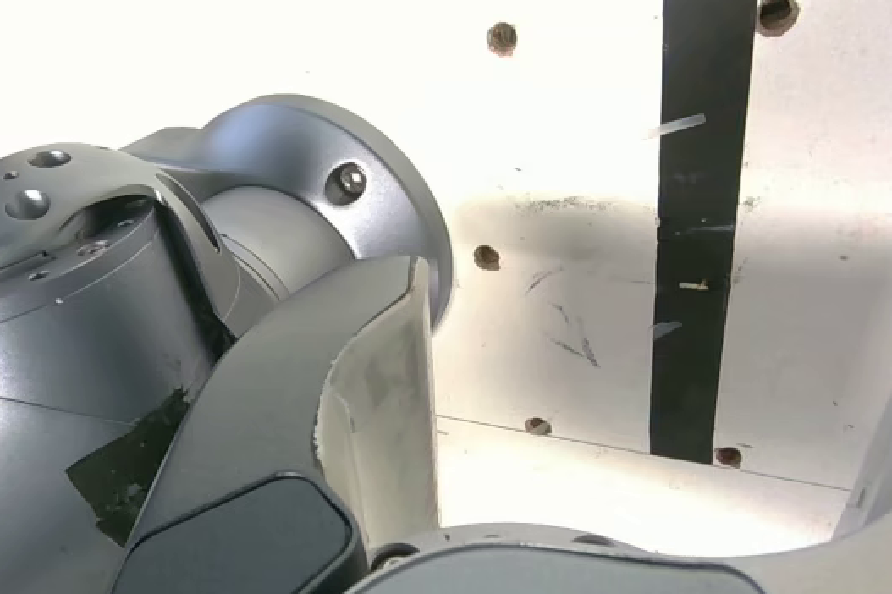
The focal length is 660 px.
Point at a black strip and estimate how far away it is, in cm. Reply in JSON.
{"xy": [708, 16], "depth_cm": 15.4}
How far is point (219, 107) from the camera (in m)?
0.23
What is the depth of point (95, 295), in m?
0.12
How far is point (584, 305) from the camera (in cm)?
21.0
